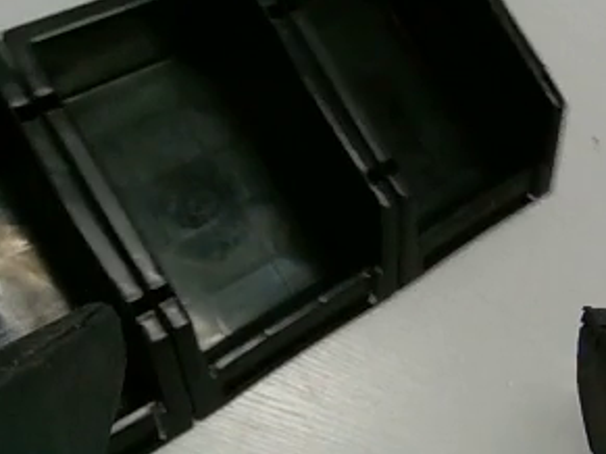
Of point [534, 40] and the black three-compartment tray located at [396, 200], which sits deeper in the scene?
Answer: point [534, 40]
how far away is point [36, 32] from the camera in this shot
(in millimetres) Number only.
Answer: 341
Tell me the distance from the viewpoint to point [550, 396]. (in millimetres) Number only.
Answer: 469
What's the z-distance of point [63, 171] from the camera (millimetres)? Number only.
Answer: 333
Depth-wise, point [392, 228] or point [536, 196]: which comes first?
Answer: point [392, 228]
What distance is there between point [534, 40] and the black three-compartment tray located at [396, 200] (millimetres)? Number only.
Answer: 215
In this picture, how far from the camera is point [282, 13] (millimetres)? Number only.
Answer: 383
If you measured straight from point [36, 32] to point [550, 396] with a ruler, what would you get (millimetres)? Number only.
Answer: 335
